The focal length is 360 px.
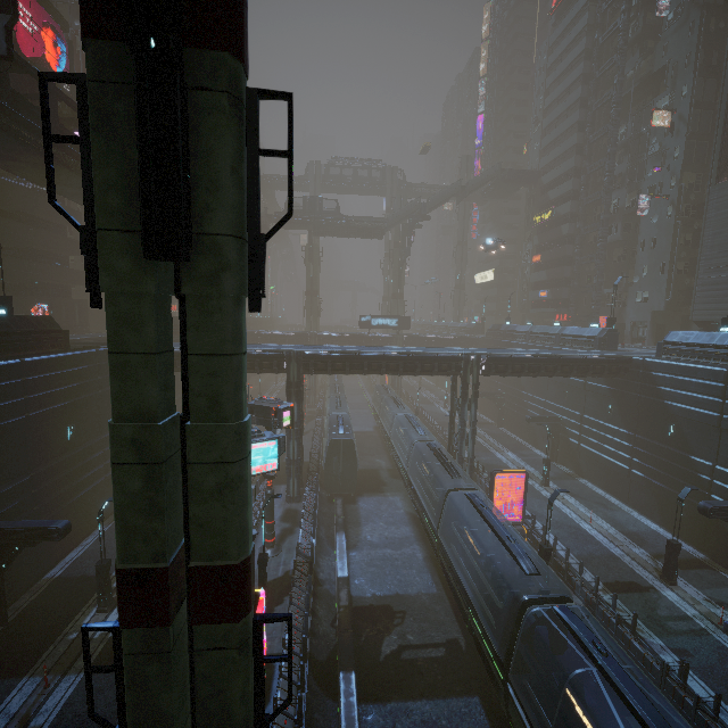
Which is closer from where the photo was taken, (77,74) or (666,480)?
(77,74)

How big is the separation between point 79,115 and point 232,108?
2.30m

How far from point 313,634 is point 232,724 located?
12.1 meters

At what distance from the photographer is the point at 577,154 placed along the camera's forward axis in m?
51.0

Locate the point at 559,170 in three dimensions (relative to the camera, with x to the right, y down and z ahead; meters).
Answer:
(28.96, -28.79, 54.03)

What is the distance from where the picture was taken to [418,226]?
64.4 m

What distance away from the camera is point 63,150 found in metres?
21.8

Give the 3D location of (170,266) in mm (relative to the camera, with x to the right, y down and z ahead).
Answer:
(-3220, -1615, 6043)

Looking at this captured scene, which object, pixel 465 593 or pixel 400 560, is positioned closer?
pixel 465 593

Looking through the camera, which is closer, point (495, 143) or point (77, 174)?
point (77, 174)

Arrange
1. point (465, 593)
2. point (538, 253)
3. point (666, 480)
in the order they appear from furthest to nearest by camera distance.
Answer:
1. point (538, 253)
2. point (666, 480)
3. point (465, 593)

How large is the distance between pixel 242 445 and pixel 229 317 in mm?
2119

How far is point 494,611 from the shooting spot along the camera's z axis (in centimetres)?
1559

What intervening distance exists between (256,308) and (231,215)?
1443 mm

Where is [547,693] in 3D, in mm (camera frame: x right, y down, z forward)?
(5504, 9867, 10906)

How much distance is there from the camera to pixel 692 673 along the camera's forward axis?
50.0ft

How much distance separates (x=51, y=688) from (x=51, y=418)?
12.5 m

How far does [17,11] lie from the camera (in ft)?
48.3

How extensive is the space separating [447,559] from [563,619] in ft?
27.7

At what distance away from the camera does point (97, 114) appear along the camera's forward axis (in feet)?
16.9

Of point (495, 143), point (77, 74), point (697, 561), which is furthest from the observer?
point (495, 143)

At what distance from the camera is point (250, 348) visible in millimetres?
25312

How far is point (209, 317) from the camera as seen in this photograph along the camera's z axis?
5.70 m
